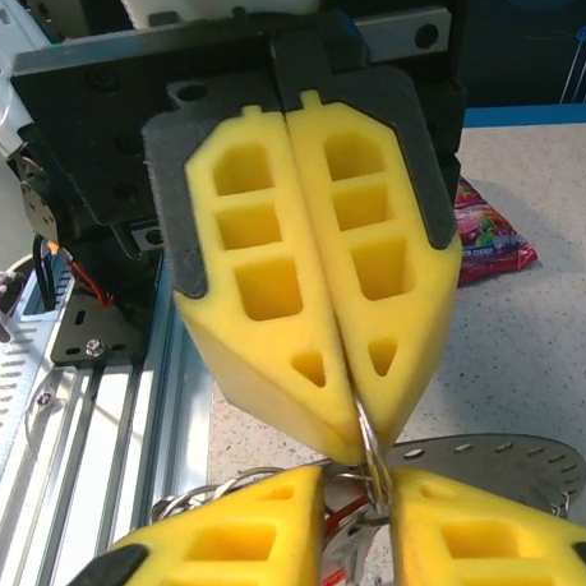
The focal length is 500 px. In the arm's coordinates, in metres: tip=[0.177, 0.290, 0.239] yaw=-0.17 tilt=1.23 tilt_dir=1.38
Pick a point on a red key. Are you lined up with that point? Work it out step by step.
Red key: pixel (345, 512)
Going straight down, the gripper lands at: (356, 491)
Offset right in the picture ≈ -0.001 m
Offset up in the picture ≈ 0.003 m
Picture right, in the arm's axes = (cos(yaw), sin(yaw)) = (cos(-0.17), sin(-0.17)) = (0.986, -0.169)
Picture up, in the arm's axes = (-sin(yaw), cos(yaw)) = (0.169, 0.986)
Move = offset right × picture right + offset up × picture up = -0.001 × (0.986, -0.169) + 0.003 × (0.169, 0.986) = (0.000, 0.003) m
Goal = tip + move = (0.177, 0.290) + (0.000, 0.003) = (0.177, 0.293) m
Distance to move = √(0.000² + 0.003²) = 0.003 m
Lined up (within 0.02 m)? 0.003 < 0.02, so yes
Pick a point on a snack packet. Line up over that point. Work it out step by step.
Snack packet: pixel (488, 239)
Going straight down, the gripper lands at: (356, 491)
Offset right in the picture ≈ 0.133 m
Offset up in the picture ≈ 0.323 m
Picture right, in the arm's axes = (cos(yaw), sin(yaw)) = (cos(-0.17), sin(-0.17)) = (0.986, -0.169)
Picture up, in the arm's axes = (-sin(yaw), cos(yaw)) = (0.169, 0.986)
Move = offset right × picture right + offset up × picture up = 0.133 × (0.986, -0.169) + 0.323 × (0.169, 0.986) = (0.186, 0.296) m
Goal = tip + move = (0.177, 0.290) + (0.186, 0.296) = (0.363, 0.586) m
Distance to move = √(0.186² + 0.296²) = 0.350 m
Lined up before moving (within 0.02 m)? 0.350 ≥ 0.02, so no
